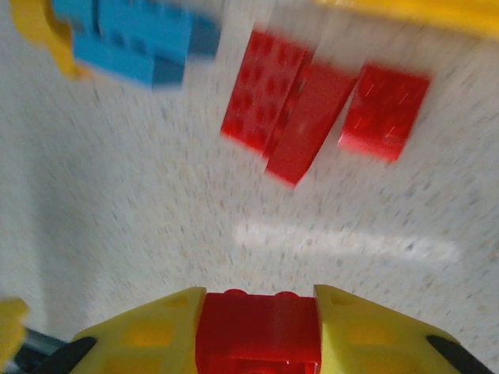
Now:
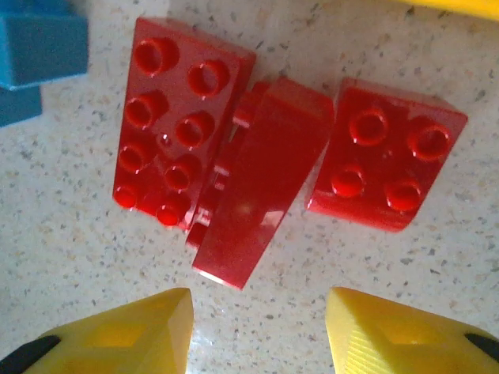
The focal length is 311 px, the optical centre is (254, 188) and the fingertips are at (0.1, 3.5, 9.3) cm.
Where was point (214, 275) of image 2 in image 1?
[278, 175]
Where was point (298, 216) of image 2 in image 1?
[334, 156]
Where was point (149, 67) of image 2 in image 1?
[256, 52]
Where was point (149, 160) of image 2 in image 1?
[247, 108]
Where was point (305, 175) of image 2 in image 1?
[337, 108]
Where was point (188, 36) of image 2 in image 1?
[279, 36]
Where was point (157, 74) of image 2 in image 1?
[259, 56]
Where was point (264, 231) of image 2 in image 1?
[311, 144]
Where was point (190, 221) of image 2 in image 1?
[265, 144]
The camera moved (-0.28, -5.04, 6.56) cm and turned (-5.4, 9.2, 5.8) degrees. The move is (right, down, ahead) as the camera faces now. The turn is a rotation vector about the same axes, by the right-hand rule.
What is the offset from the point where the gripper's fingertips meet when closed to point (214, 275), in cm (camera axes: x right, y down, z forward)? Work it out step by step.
Same point in image 1: (278, 175)
Lens distortion: small
Corrected for the turn = (278, 175) rotated by (5.4, -9.2, -5.8) degrees = (225, 146)
Disparity in y = 146 - 275 = -129 px
Pixels from centre = 146 - 188 = -42 px
Depth = (focal length * move down - pixels from centre * move ahead) / disparity = (311 * (-5.04) - (-42) * 6.56) / (-129) = (-1567.44 - (-275.52)) / (-129) = -1291.92 / (-129) = 10.0 cm
Right of the camera = (x - centre x) * depth / focal length = (214 - 254) * 10.0 / 311 = -1.3 cm
Down from the camera = (y - centre y) * depth / focal length = (275 - 188) * 10.0 / 311 = 2.8 cm
From the fingertips = (right, down, depth) - fingertips = (-1.3, 2.8, 10.0) - (0.1, 3.5, 9.3) = (-1.4, -0.7, 0.7) cm
Between the fingers? maybe
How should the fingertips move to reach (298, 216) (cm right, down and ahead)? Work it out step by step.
Same point in image 1: (334, 156)
Lens distortion: small
Corrected for the turn = (334, 156) rotated by (5.4, -9.2, -5.8) degrees = (278, 122)
Disparity in y = 122 - 216 = -94 px
Pixels from centre = 122 - 188 = -66 px
Depth = (focal length * move down - pixels from centre * move ahead) / disparity = (311 * (-5.04) - (-66) * 6.56) / (-94) = (-1567.44 - (-432.96)) / (-94) = -1134.48 / (-94) = 12.1 cm
Right of the camera = (x - centre x) * depth / focal length = (298 - 254) * 12.1 / 311 = 1.7 cm
Down from the camera = (y - centre y) * depth / focal length = (216 - 188) * 12.1 / 311 = 1.1 cm
From the fingertips = (right, down, depth) - fingertips = (1.7, 1.1, 12.1) - (0.1, 3.5, 9.3) = (1.6, -2.4, 2.8) cm
Between the fingers? no
